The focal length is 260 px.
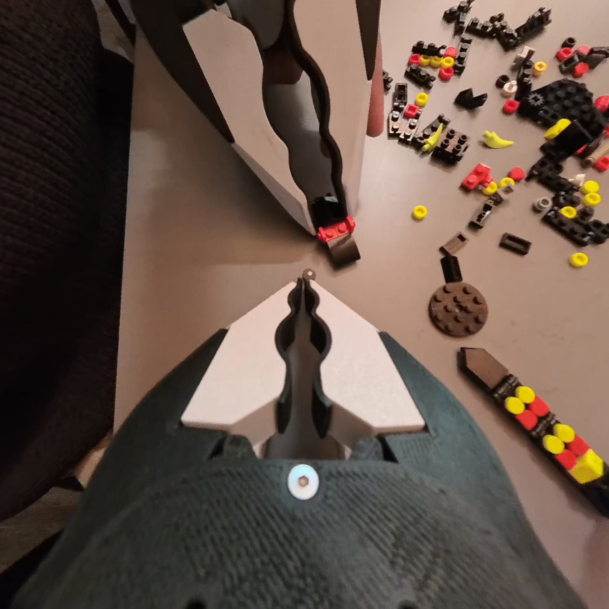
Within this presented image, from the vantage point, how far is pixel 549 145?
164 millimetres

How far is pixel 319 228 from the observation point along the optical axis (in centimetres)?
15.2

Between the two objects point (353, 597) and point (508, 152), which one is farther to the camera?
point (508, 152)

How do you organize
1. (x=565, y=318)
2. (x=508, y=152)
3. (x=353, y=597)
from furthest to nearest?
(x=508, y=152)
(x=565, y=318)
(x=353, y=597)

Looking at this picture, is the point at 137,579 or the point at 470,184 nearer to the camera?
the point at 137,579

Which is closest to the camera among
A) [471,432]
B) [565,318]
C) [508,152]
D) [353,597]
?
[353,597]

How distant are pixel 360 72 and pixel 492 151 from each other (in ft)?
0.376

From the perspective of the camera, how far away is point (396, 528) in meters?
0.044

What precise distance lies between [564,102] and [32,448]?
0.400 m

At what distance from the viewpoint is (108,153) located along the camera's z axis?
167 millimetres

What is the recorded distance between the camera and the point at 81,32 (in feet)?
0.476

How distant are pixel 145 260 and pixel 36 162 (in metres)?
0.063

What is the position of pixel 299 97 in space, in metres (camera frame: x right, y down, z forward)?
(-0.003, -0.148, 0.182)

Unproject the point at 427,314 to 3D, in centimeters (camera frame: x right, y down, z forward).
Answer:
(7.3, 0.5, 15.1)

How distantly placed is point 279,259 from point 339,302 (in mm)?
62

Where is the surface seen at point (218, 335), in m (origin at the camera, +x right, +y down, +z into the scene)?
(-0.031, 0.011, 0.093)

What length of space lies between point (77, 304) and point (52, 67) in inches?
4.77

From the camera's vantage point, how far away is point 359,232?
0.532 feet

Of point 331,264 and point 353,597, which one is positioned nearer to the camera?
point 353,597

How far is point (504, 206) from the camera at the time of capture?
0.162 metres

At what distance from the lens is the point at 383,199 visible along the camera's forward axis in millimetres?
166

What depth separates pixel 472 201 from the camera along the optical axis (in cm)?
16.3

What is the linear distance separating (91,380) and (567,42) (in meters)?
0.394
